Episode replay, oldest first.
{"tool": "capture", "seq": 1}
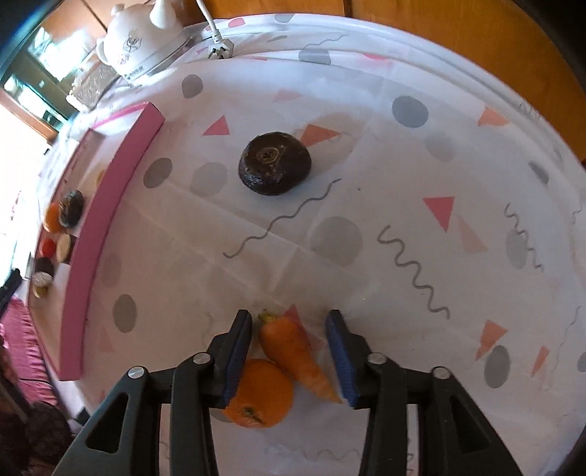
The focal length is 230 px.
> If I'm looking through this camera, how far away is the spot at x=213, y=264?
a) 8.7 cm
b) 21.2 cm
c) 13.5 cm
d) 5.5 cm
c)
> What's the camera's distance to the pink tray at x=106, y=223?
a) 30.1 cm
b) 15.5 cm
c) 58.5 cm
b)
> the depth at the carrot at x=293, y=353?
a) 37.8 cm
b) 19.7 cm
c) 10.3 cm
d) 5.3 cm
c)
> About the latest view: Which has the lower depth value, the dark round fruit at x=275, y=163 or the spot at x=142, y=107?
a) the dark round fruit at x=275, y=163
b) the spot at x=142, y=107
a)
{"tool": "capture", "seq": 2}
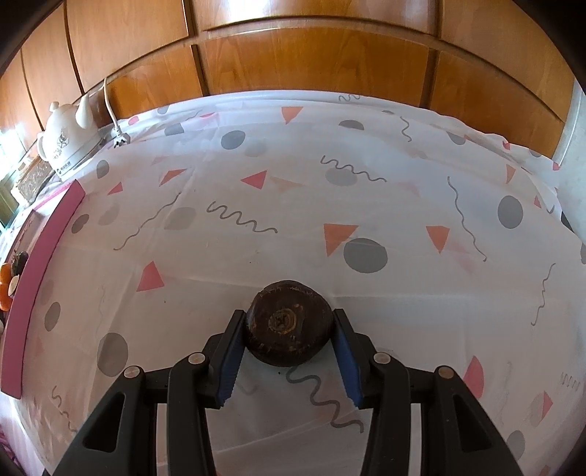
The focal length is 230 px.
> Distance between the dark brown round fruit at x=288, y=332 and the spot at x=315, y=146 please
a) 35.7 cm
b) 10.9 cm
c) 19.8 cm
c)
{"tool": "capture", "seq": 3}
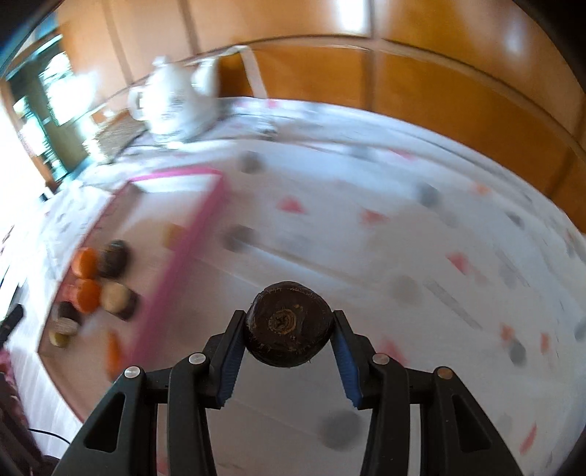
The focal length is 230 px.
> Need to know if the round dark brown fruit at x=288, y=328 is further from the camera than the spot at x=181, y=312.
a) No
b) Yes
a)
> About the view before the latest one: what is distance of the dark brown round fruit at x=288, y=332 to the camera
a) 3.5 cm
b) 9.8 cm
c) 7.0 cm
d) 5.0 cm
b)
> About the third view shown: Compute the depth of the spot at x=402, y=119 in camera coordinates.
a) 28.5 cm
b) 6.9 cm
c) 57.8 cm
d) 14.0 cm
a)
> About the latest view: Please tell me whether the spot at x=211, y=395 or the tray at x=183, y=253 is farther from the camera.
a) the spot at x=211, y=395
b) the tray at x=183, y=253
b)
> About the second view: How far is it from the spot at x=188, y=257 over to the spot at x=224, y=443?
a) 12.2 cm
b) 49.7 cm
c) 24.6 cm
a)
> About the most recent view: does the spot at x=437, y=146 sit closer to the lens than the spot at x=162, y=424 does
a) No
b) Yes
a)
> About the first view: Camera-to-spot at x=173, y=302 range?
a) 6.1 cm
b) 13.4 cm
b)
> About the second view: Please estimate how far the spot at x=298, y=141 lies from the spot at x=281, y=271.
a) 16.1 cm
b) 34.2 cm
a)
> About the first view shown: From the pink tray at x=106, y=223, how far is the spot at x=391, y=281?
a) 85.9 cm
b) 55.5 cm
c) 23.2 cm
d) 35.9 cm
c)
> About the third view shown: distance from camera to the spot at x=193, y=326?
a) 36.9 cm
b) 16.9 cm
b)
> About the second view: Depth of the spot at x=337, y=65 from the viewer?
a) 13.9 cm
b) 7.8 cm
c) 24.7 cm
c)
